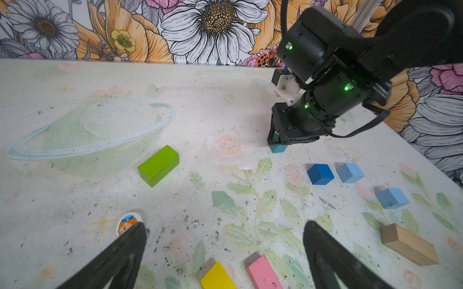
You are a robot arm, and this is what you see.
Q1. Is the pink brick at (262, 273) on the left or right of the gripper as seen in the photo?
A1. right

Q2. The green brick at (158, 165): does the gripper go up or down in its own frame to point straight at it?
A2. down

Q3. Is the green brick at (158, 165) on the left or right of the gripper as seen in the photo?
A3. left

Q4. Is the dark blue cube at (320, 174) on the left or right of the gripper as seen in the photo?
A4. right

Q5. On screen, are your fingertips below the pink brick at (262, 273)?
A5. no

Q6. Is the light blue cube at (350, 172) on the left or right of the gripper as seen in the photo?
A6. right

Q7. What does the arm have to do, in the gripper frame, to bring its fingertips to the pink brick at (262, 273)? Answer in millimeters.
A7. right 49 millimeters; down 155 millimeters; forward 54 millimeters

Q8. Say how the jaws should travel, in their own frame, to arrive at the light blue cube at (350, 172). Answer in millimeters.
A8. right 263 millimeters; down 123 millimeters; forward 209 millimeters

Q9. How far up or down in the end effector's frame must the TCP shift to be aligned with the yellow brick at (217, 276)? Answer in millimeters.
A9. down 146 millimeters

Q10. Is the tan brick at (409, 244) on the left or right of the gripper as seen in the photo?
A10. right

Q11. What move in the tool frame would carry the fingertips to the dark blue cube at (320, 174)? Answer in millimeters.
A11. right 187 millimeters; down 112 millimeters; forward 190 millimeters

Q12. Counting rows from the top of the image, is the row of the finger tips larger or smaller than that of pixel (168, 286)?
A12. smaller

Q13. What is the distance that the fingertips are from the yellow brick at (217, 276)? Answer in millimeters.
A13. about 153 millimeters

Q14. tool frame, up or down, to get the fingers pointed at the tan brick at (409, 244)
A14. down

